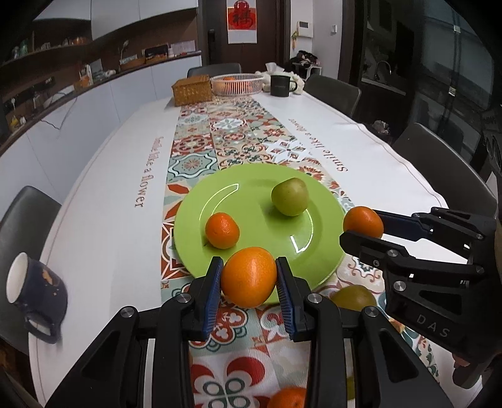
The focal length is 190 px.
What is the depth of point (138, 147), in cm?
43.6
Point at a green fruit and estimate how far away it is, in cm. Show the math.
Position in the image: (289, 201)
Edge pixels: (283, 181), (298, 215)
Apparent size = sqrt((298 - 283)^2 + (215 - 181)^2) = 37 px
Physical size ≈ 4.7 cm
Distance = focal length * physical size / apparent size = 190 * 4.7 / 37 = 24.1 cm
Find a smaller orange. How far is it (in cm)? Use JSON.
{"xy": [363, 221], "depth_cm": 12.6}
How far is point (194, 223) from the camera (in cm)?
23.7
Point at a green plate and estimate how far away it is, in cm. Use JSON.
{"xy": [260, 188], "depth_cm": 29.2}
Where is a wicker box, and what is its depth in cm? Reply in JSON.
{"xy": [192, 89], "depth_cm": 63.4}
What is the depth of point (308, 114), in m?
0.558
